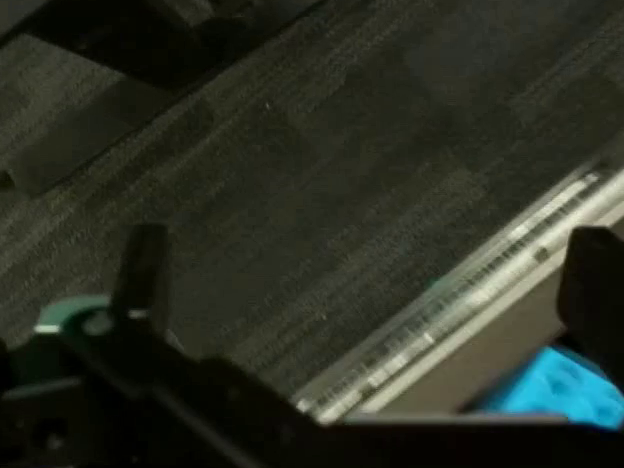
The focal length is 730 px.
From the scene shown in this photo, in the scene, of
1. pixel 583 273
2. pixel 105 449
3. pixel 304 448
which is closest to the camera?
pixel 304 448

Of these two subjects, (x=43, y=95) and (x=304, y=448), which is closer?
(x=304, y=448)

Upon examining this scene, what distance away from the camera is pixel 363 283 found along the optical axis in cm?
119.8

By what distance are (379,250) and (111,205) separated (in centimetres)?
45.7

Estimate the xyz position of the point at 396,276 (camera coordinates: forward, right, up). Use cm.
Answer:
(119.4, 13.2, -6.8)

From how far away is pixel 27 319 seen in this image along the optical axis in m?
1.263

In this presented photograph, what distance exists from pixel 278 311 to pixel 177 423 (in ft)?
3.695

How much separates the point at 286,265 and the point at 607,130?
1.743 feet

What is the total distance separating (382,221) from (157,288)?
1064mm

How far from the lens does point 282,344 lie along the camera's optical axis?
3.976 feet

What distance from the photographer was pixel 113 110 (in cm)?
118.7

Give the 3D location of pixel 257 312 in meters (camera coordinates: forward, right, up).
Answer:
(1.211, -0.091, -0.130)

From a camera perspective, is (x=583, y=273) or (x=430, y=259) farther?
(x=430, y=259)

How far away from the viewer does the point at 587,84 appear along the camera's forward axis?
1.154 meters

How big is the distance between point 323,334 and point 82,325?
110.8 cm

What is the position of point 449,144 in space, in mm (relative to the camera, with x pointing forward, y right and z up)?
(1170, 211, 140)

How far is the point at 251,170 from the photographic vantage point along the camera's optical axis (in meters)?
1.195

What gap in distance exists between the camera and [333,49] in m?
1.169

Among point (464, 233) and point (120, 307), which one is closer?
point (120, 307)

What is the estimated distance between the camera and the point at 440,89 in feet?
3.814

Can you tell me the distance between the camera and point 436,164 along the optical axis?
1.174 m

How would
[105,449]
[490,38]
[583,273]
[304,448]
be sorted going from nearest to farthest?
[304,448] → [105,449] → [583,273] → [490,38]

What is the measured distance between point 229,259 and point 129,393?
3.675 ft
